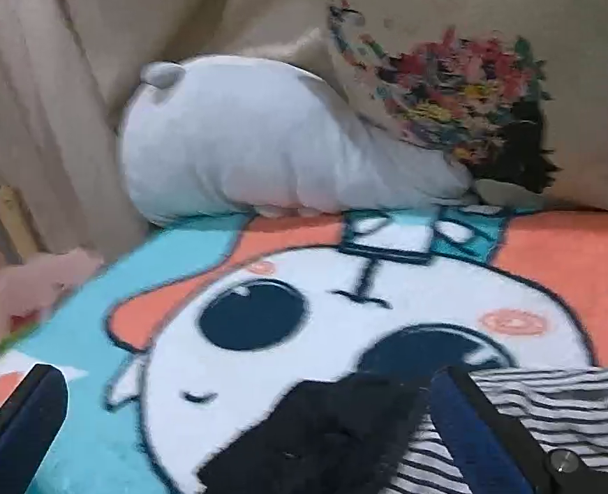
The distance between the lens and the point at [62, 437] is 26.9 centimetres.
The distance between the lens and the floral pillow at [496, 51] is 26.0 centimetres.
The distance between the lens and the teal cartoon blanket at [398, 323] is 29.7 centimetres.
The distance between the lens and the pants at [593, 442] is 15.5 centimetres.
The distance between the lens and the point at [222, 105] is 42.8 centimetres.
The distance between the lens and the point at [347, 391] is 19.5 centimetres.
